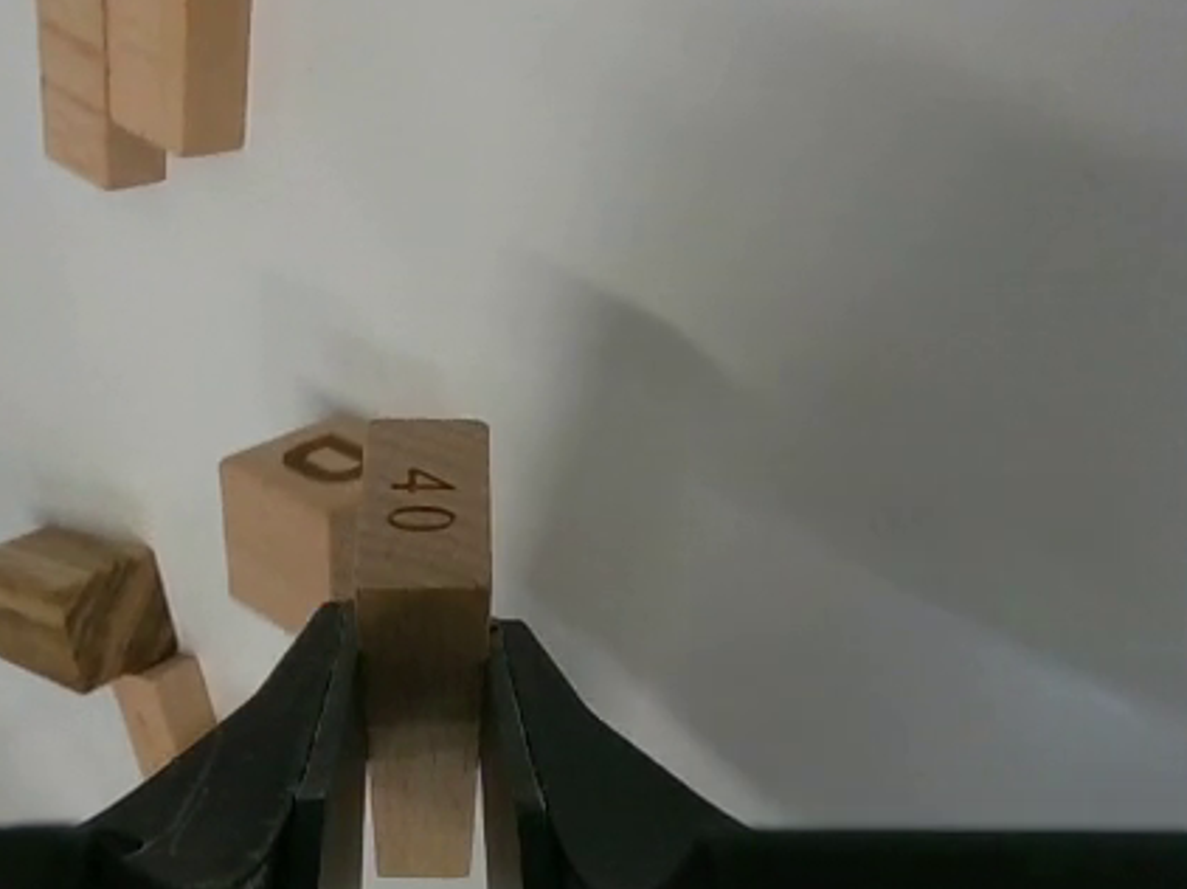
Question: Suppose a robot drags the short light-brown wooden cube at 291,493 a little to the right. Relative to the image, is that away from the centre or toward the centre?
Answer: toward the centre

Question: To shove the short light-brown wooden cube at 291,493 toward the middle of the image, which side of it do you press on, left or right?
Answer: left

